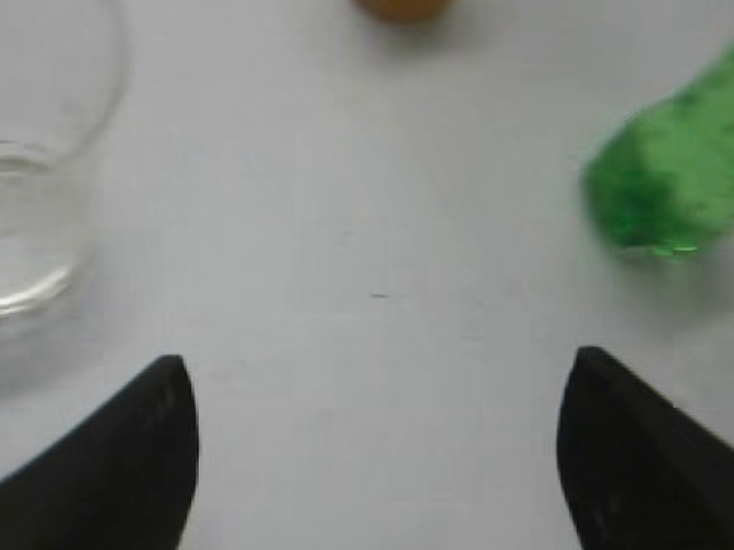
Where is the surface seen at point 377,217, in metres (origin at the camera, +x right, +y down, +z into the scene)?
(0.004, -0.021, 0.258)

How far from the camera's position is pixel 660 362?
26.5 cm

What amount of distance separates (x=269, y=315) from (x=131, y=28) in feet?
0.381

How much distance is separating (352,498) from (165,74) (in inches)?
6.21

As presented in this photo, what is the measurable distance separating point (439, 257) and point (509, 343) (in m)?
0.039

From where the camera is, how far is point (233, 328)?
0.232m

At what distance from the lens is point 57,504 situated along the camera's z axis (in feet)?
0.254

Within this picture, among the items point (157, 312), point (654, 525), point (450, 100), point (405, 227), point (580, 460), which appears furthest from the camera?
point (450, 100)

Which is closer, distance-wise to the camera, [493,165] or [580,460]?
[580,460]

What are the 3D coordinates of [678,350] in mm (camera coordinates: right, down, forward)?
(116, 28, 269)

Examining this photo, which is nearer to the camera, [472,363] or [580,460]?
[580,460]

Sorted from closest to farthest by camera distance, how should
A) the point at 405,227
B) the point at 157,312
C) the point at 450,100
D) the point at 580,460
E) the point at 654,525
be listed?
1. the point at 654,525
2. the point at 580,460
3. the point at 157,312
4. the point at 405,227
5. the point at 450,100

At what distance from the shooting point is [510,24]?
0.304 meters

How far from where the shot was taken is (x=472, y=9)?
302 mm

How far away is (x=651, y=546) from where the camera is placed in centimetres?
9.2

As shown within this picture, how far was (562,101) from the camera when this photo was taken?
294 millimetres

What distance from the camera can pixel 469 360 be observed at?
247mm

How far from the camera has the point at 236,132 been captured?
0.257 meters

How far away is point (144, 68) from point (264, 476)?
0.478ft

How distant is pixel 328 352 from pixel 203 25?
0.427 feet

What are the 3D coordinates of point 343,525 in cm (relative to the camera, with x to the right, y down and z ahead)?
(-0.7, 7.5, 22.0)

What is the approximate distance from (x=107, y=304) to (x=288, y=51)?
0.116 meters

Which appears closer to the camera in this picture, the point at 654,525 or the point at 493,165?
the point at 654,525
